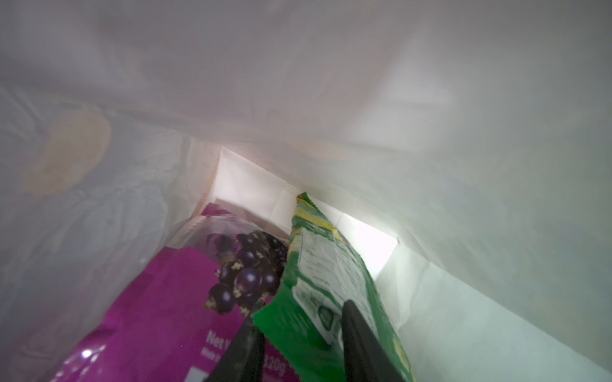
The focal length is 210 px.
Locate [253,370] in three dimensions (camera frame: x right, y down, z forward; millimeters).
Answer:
(-17, 58, 73)

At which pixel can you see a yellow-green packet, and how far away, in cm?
[318,271], 11.1 cm

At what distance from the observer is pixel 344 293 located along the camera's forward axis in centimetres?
11.2

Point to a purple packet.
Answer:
(159, 314)

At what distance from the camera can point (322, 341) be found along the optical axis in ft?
0.272

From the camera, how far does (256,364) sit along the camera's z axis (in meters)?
0.076

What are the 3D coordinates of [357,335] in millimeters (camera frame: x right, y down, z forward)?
(18, 47, 73)

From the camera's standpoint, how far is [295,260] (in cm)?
11.0

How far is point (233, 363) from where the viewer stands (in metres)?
0.062

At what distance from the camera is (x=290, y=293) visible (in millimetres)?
89

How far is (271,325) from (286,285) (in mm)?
18

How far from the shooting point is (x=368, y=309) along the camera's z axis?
12.1cm

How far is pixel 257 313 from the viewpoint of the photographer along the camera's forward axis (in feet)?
0.245
